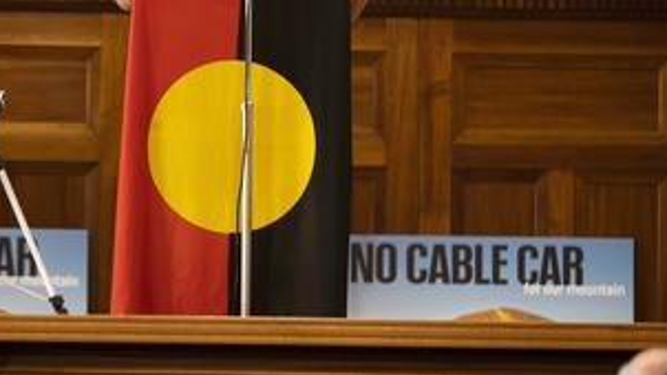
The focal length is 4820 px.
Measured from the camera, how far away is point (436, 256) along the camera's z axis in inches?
614

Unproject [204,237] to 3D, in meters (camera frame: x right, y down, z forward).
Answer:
(-0.32, 0.12, 11.78)

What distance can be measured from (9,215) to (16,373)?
239 inches

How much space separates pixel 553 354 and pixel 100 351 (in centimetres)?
103

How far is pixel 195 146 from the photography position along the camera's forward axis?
1182 cm

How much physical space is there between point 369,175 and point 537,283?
6.20 feet

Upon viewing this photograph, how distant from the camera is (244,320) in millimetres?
10798

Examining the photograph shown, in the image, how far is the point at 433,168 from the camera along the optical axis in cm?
1724

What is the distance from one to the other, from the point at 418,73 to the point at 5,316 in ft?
21.9

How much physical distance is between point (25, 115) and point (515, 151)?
5.78 feet

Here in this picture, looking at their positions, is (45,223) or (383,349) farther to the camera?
(45,223)

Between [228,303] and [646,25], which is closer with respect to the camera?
[228,303]

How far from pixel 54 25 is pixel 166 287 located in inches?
217

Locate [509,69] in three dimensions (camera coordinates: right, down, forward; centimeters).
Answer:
(63, -43, 1741)

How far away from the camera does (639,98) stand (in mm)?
17409

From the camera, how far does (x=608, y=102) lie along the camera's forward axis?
17391 mm

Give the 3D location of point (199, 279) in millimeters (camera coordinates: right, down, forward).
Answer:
(-327, 224, 11782)

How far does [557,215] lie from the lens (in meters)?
17.3

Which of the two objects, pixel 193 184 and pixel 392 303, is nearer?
pixel 193 184

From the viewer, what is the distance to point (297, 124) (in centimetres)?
1182

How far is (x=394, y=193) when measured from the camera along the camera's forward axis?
17.2 m
